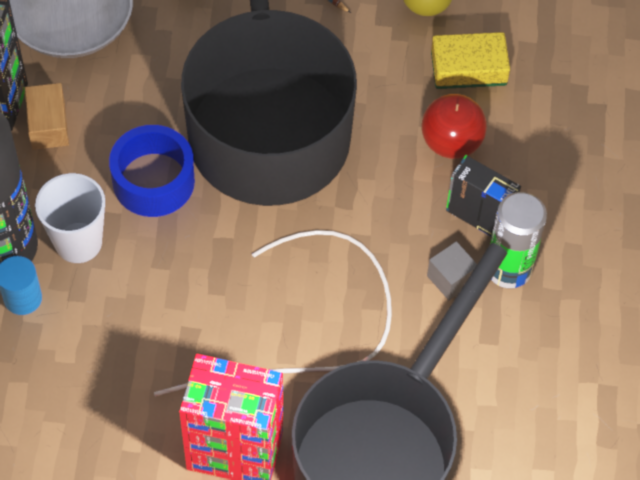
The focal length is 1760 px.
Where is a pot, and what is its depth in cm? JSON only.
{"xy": [269, 105], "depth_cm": 211.9}
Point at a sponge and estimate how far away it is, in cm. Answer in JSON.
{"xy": [470, 60], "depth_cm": 212.1}
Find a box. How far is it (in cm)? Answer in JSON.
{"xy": [232, 419], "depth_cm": 175.3}
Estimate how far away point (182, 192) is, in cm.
202.9
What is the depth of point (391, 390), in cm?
190.6
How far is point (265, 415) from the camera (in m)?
1.75
